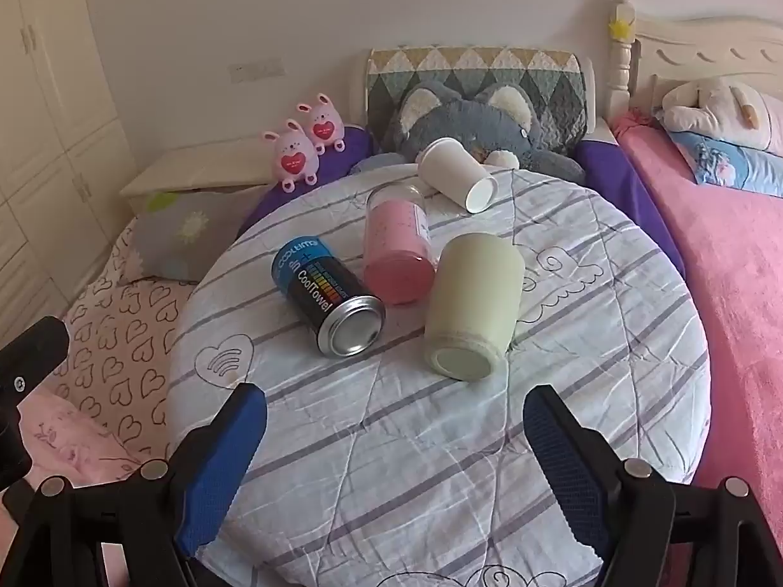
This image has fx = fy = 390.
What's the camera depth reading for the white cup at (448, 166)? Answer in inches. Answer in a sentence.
From the lens, the white cup at (448, 166) is about 18.3 in away.
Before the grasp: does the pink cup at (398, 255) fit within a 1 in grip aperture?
no
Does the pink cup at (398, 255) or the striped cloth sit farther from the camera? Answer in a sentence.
Between the pink cup at (398, 255) and the striped cloth, the object deeper in the scene is the pink cup.
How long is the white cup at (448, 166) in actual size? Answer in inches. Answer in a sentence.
Taking its longest dimension, the white cup at (448, 166) measures about 4.3 in.
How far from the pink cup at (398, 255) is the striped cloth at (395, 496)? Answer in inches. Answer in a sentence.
A string stretched from the striped cloth at (395, 496) to the pink cup at (398, 255) would measure 7.8 in.
